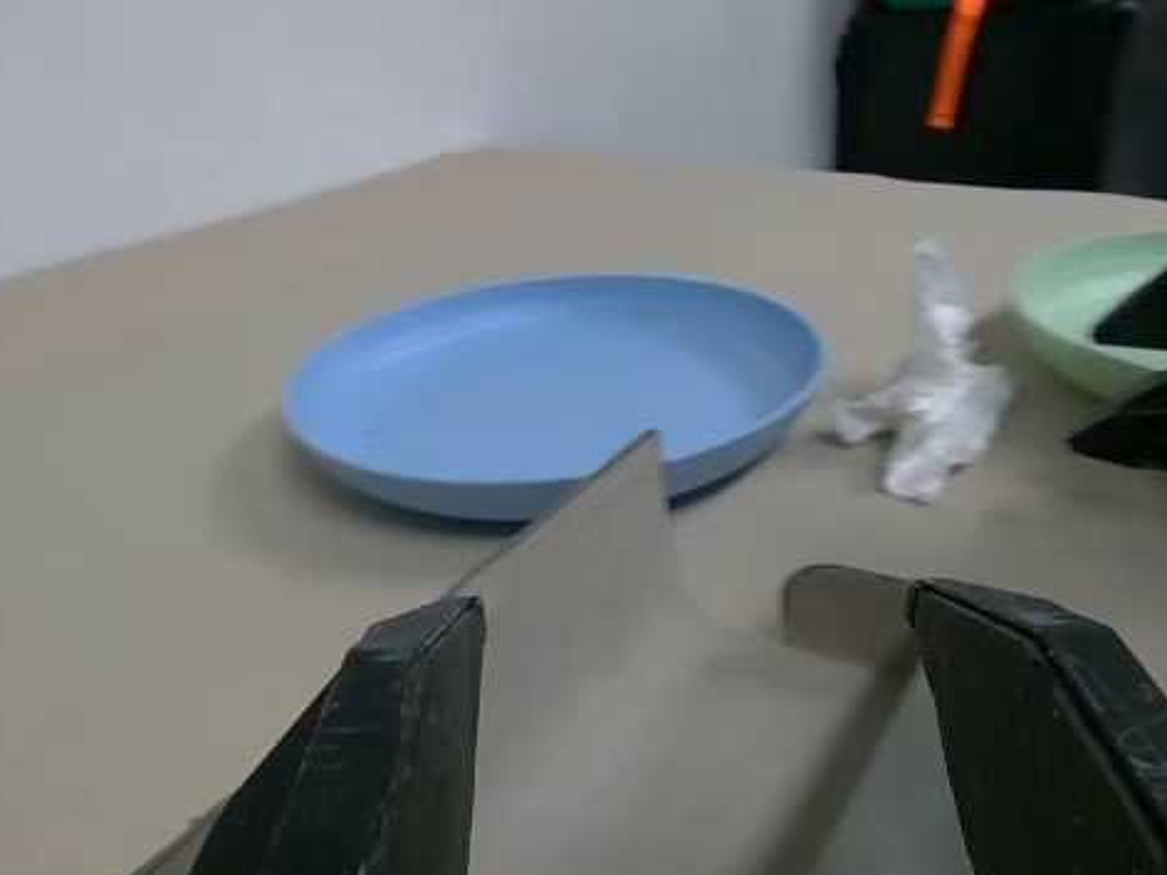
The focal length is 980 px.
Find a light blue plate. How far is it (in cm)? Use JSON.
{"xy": [468, 367], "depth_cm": 39.2}
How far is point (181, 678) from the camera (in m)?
0.240
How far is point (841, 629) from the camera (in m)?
0.219
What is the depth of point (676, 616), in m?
0.237
